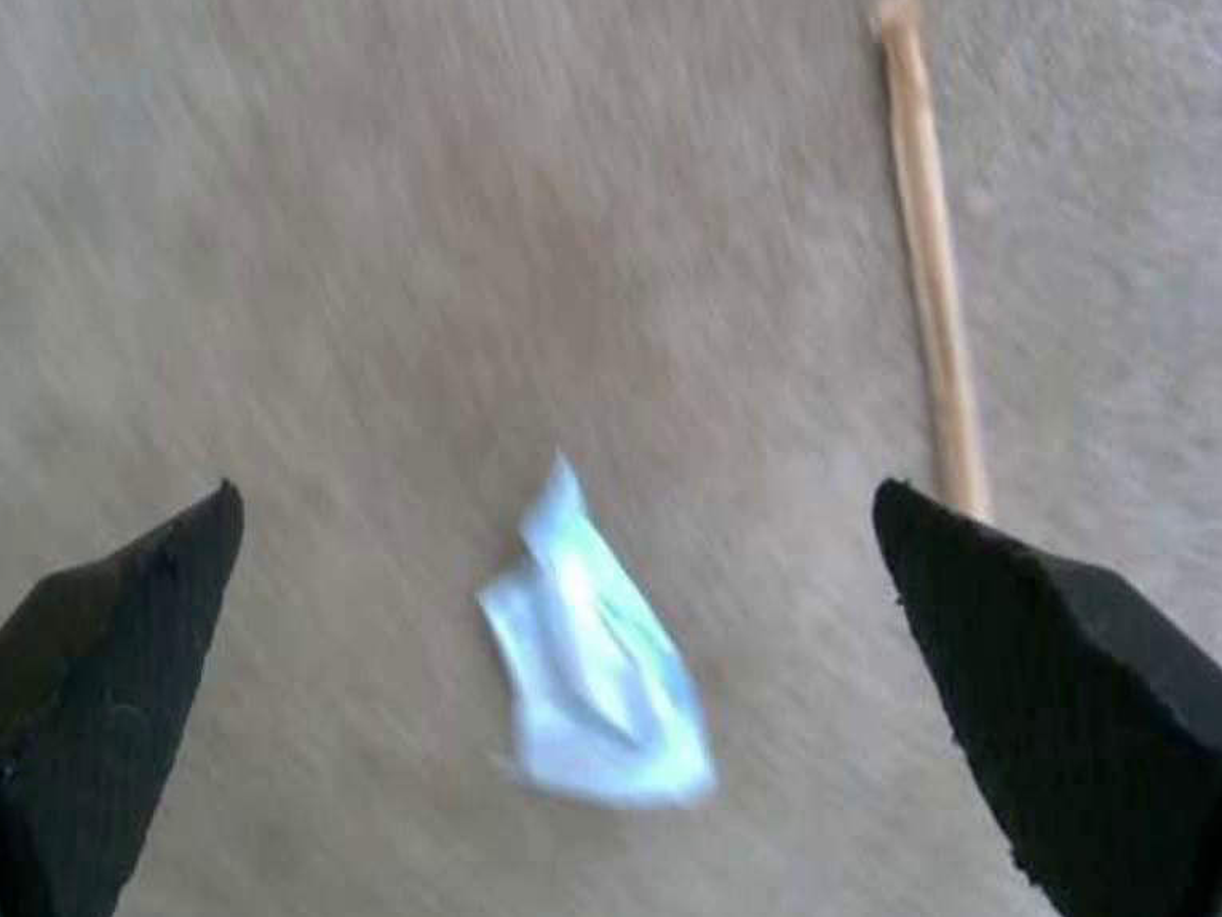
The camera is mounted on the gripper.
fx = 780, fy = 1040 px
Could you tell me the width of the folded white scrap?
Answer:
About 0.065 m, judging by the image.
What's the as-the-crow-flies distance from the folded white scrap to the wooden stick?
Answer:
Somewhere around 0.201 m.
